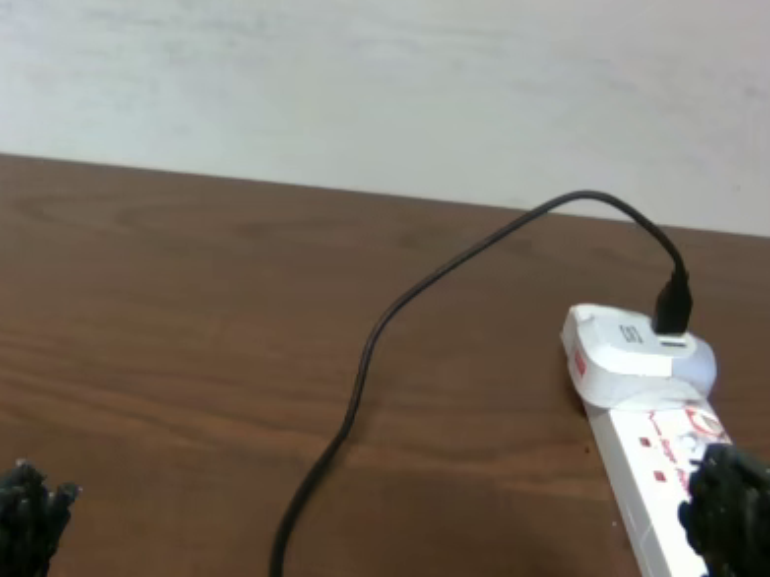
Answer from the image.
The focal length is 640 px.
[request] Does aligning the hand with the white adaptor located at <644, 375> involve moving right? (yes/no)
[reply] Yes
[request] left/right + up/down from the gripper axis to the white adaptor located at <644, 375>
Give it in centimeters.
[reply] Right by 14.6 cm; down by 10.4 cm
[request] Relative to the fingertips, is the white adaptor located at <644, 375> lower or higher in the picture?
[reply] Higher
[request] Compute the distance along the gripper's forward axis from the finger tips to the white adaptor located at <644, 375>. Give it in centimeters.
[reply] 20.3 cm
